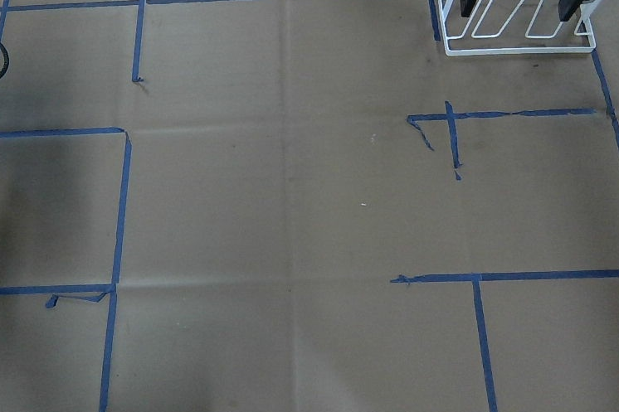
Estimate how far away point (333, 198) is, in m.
0.831
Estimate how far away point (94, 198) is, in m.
0.855
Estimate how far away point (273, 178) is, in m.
0.848
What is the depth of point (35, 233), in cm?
83.3
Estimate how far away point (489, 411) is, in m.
0.711
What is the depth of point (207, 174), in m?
0.859
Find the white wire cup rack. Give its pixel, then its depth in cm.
(518, 18), 93.7 cm
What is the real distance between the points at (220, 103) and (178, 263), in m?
0.253
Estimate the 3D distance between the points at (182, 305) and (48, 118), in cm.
36.9
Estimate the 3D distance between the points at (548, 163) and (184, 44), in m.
0.587
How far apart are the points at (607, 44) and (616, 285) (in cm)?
37.7
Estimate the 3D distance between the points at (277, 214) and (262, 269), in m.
0.081
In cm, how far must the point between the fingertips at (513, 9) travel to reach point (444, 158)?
32.8
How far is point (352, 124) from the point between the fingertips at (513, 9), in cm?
35.2
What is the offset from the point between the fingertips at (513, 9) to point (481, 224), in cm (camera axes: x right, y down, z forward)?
5.8, 24.6, 24.7
